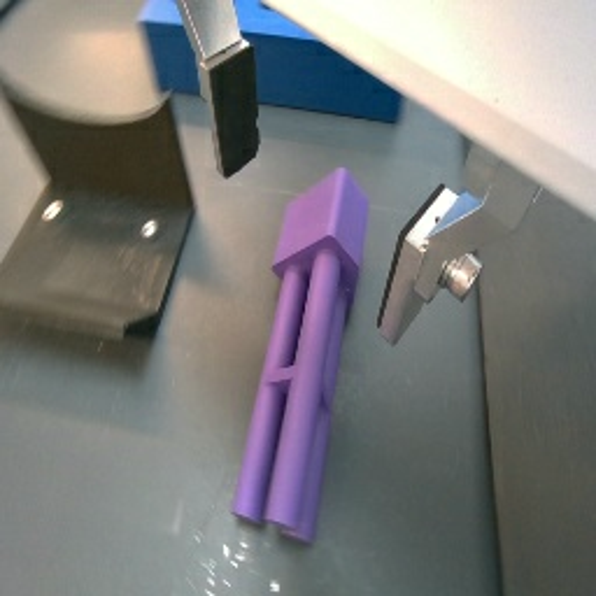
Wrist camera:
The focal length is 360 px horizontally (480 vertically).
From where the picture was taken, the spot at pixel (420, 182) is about 0.291 metres away.
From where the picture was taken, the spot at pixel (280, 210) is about 0.279 metres away.
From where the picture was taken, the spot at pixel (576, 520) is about 0.158 metres away.
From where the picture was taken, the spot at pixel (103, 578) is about 0.178 metres away.
